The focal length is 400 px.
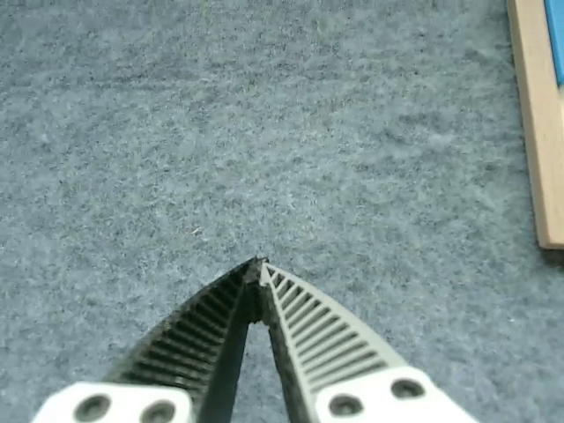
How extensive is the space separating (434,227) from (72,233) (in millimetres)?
155

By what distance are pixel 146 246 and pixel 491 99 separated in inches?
6.06

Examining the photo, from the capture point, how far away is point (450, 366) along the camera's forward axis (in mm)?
135

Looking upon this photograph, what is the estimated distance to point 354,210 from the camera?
0.515 feet

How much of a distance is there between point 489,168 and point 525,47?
4.9cm

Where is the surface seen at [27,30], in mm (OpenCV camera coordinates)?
(-144, -103, 224)

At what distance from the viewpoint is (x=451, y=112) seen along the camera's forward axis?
6.34 inches

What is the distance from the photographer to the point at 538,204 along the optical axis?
0.139 m

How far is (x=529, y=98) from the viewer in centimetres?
14.8

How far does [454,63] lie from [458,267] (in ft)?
0.282

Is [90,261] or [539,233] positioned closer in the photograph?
[539,233]

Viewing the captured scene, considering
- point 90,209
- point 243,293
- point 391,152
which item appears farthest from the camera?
point 90,209

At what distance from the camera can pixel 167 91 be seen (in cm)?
19.3

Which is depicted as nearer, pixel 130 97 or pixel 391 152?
pixel 391 152

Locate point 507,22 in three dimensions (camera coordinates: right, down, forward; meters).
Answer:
(0.095, -0.080, 0.168)

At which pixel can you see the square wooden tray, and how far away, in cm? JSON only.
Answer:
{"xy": [538, 132], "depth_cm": 14.3}

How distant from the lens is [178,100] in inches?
7.47

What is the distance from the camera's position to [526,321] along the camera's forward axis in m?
0.135
